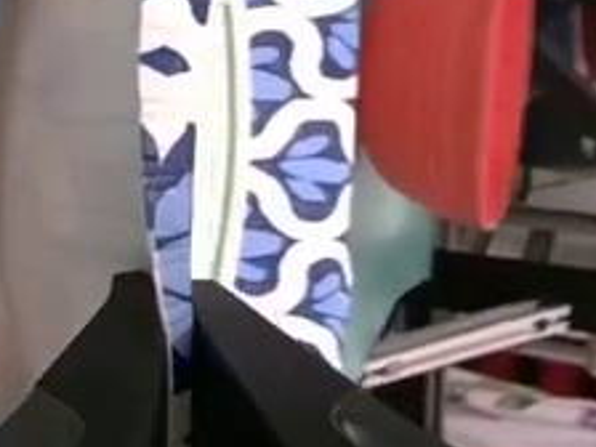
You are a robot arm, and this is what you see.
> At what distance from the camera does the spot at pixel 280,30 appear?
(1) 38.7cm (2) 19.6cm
(2)
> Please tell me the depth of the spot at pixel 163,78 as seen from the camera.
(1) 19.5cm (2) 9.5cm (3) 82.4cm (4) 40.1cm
(2)
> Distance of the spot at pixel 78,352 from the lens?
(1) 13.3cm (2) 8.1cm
(2)
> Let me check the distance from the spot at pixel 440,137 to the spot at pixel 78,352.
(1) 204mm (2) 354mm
(2)
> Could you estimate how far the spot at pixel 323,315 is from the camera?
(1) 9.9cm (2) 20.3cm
(2)
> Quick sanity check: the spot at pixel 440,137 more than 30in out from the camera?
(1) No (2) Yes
(1)
